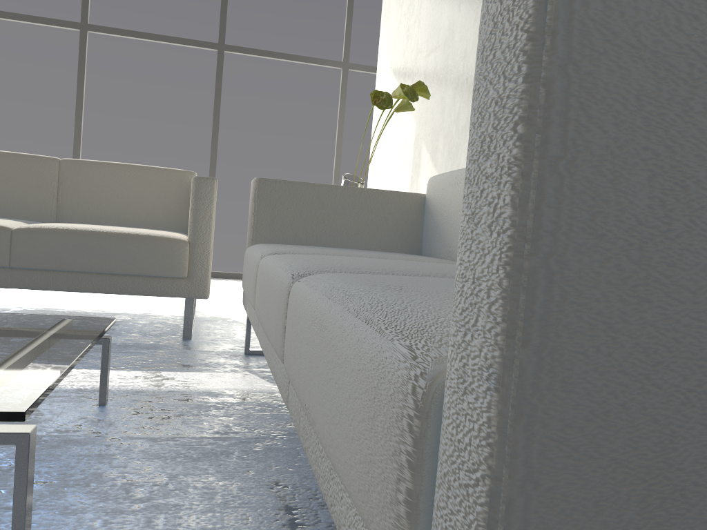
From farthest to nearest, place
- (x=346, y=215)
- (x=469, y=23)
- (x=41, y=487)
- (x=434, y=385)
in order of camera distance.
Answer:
(x=469, y=23) > (x=346, y=215) > (x=41, y=487) > (x=434, y=385)

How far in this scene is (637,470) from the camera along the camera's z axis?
29 centimetres

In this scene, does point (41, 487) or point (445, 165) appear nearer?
point (41, 487)

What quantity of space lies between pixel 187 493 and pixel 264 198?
1.19 metres

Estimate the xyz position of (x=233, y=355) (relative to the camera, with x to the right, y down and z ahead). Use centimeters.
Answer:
(-39, 30, 202)

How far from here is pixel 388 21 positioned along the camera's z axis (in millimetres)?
3654

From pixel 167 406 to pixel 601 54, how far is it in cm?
133

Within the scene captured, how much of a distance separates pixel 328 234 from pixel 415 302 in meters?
1.56

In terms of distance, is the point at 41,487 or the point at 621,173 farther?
the point at 41,487

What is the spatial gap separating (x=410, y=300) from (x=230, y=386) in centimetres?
120

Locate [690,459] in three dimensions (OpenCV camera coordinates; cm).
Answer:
(16, 9, 30)

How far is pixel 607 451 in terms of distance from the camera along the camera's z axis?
11.3 inches

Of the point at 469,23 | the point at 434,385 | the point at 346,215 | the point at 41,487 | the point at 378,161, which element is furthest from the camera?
the point at 378,161

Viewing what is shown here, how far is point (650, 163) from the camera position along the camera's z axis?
28cm

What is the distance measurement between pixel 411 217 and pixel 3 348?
139 centimetres

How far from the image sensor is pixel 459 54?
2.54m

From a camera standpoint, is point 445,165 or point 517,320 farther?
point 445,165

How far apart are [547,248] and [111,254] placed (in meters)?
2.05

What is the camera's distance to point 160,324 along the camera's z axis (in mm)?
2495

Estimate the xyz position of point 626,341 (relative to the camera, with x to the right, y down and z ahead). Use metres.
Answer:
(0.13, 0.04, 0.28)

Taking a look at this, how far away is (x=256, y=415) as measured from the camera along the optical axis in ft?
4.57

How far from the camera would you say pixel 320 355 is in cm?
60

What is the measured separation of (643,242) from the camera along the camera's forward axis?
28 centimetres
